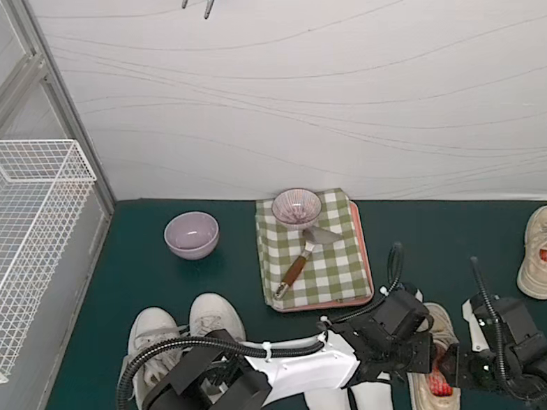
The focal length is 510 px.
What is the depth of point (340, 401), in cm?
90.4
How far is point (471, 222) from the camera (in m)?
1.18
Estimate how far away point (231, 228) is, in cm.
114.0
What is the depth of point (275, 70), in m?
1.00
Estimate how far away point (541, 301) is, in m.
1.06
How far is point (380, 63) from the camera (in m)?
0.99
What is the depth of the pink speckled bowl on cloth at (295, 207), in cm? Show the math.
Physical size: about 11.9 cm
Endpoints: (269, 207), (321, 207)
Size in the image = 321 - 269 = 52 px
Depth = focal length * physical size / size in the image = 510 * 11.9 / 52 = 116.7 cm
